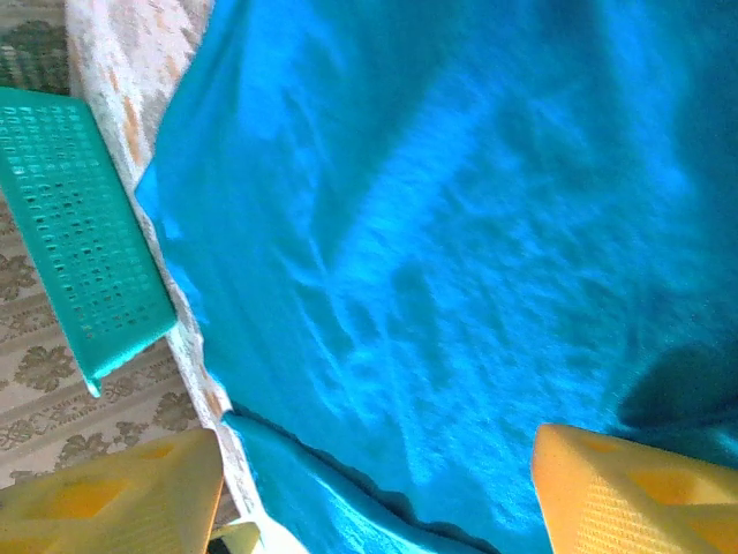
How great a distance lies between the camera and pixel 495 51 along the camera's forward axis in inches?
3.75

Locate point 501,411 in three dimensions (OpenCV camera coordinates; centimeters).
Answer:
(3.8, 4.0, 13.4)

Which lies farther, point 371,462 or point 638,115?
point 371,462

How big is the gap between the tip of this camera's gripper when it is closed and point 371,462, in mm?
137

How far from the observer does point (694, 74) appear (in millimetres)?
71

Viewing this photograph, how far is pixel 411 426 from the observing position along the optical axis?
0.177 meters

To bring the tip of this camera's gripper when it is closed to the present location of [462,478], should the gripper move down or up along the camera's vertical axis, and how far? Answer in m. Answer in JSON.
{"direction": "down", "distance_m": 0.037}

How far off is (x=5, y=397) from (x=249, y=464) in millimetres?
446

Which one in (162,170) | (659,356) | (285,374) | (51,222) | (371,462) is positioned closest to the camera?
(659,356)

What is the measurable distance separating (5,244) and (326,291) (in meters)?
0.670

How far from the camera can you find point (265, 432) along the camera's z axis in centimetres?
33.7

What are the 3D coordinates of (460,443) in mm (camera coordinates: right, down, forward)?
(31, 58, 155)

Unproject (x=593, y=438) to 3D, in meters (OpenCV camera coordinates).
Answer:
(0.041, 0.030, 0.082)

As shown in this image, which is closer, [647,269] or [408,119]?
[647,269]

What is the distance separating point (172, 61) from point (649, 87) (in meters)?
0.258

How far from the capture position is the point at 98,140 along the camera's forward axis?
501mm

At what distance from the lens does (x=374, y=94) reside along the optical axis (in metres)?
0.130

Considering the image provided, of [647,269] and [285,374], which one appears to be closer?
[647,269]

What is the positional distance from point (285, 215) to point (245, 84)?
0.056m

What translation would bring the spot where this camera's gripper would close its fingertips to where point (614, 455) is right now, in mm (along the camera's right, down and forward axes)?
(39, -6, -19)

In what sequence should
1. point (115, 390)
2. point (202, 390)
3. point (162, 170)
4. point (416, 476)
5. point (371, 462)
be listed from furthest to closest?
point (115, 390)
point (202, 390)
point (162, 170)
point (371, 462)
point (416, 476)

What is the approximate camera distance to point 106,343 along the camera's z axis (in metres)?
0.455

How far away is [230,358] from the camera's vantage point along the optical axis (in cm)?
36.5

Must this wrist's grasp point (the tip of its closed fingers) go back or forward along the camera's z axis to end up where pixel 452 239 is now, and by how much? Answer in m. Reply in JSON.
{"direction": "forward", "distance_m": 0.032}

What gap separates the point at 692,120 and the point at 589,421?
0.234 feet

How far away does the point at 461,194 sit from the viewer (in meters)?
0.117

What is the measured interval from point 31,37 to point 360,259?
530mm
